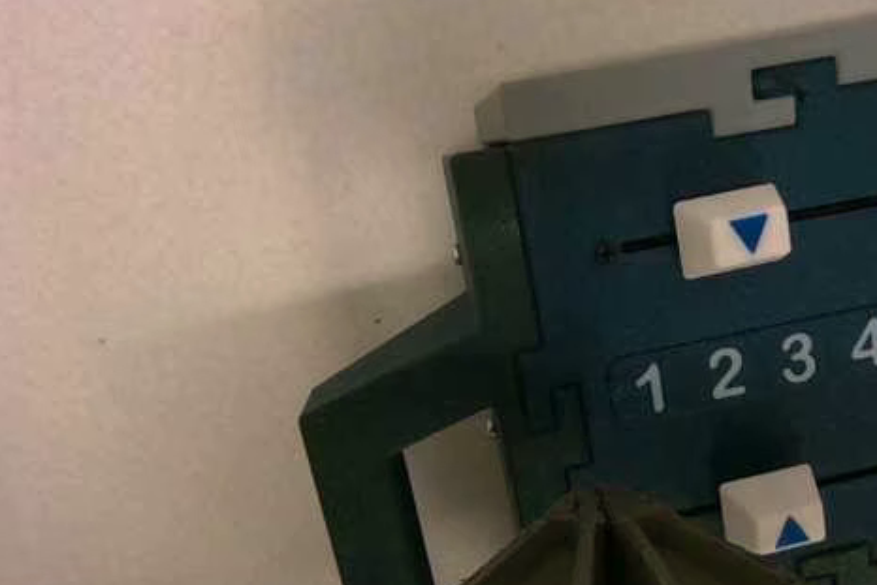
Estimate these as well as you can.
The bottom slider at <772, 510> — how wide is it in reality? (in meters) I'd say 0.020 m.
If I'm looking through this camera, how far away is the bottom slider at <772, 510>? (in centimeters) Roughly 15.6 cm from the viewpoint.
